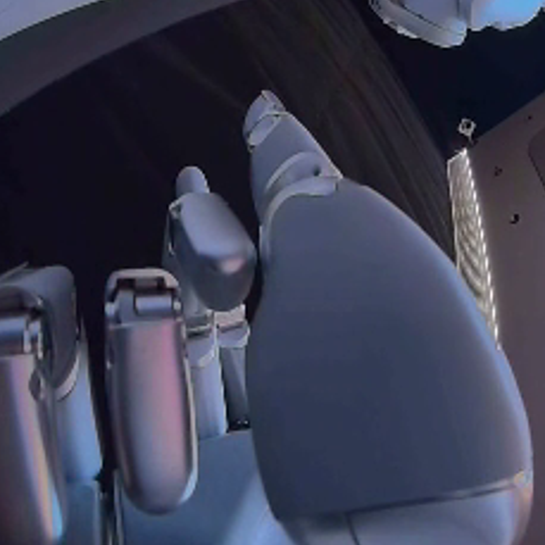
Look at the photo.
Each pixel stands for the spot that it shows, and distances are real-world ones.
Give an estimate of the distance between the spot at <450, 120> and the spot at <517, 148>.
Estimated: 2.2 ft.
What's the range from the camera to the spot at <431, 101>?
Roughly 7.8 ft.
What is the distance between the spot at <17, 63> and the spot at <455, 141>, measured point to point?
Looks like 9.9 ft.
Of the two, the spot at <455, 141> and the spot at <517, 148>, which one is farther back?
The farther one is the spot at <455, 141>.
What's the z-distance of the spot at <522, 63> from the camera?
Approximately 6.3 ft.
How far away does the spot at <17, 63> sit from the point where this was shot?
Somewhere near 0.6 ft.
How far is the spot at <450, 120> from me, looking through this camera?
Looks like 7.8 ft.
Checking: how far is the spot at <498, 129> from my camera right now?
7.2 ft.
